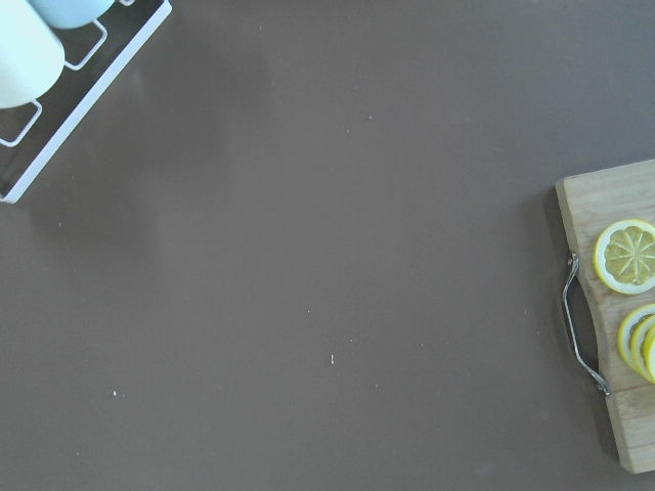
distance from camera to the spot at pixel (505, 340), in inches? 16 in.
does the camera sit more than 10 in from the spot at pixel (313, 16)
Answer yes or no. Yes.
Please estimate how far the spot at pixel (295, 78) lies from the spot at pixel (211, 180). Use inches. 5 in.
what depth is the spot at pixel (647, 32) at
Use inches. 16 in.
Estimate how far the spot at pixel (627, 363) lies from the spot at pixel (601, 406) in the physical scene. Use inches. 2 in.
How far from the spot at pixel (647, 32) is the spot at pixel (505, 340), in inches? 12 in.
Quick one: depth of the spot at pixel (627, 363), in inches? 15 in.
